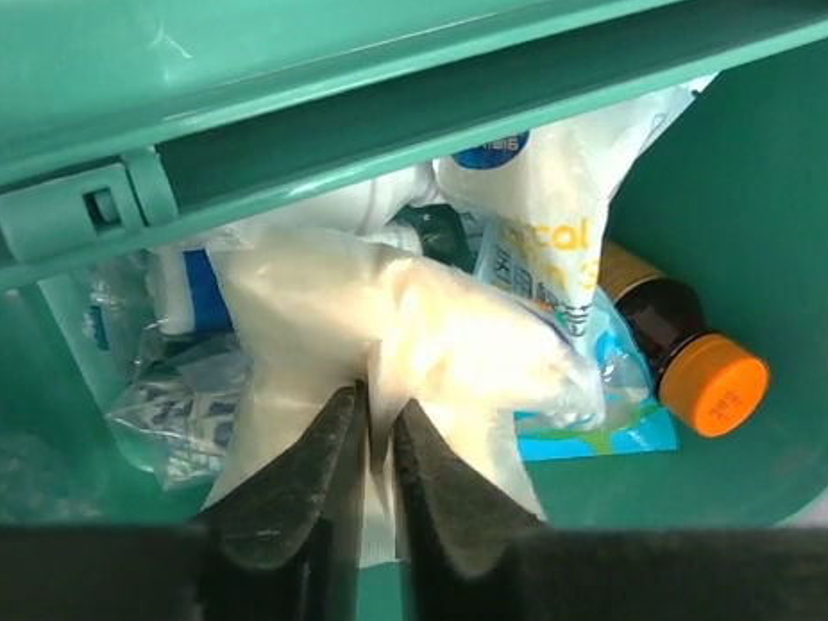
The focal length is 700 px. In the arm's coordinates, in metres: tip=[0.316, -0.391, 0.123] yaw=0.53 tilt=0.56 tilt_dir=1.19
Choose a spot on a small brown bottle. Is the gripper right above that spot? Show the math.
Small brown bottle: pixel (709, 380)
Where the gripper would land: (375, 407)
Error right in the image ≈ 0.109 m
Error up in the image ≈ -0.029 m (as if seen from straight overhead; perspective puts the point's pixel above the landing spot)
Image right, in the arm's axes = (cos(yaw), sin(yaw)) = (cos(0.53), sin(0.53)) = (0.863, 0.506)
Image up, in the arm's axes = (-sin(yaw), cos(yaw)) = (-0.506, 0.863)
Move = error right · image right + error up · image up = 0.109 · (0.863, 0.506) + (-0.029) · (-0.506, 0.863) = (0.109, 0.030) m
New position = tip + move = (0.316, -0.391) + (0.109, 0.030) = (0.425, -0.361) m
Distance to move = √(0.109² + 0.030²) = 0.113 m
Lined up (within 0.02 m)? 0.113 ≥ 0.02, so no
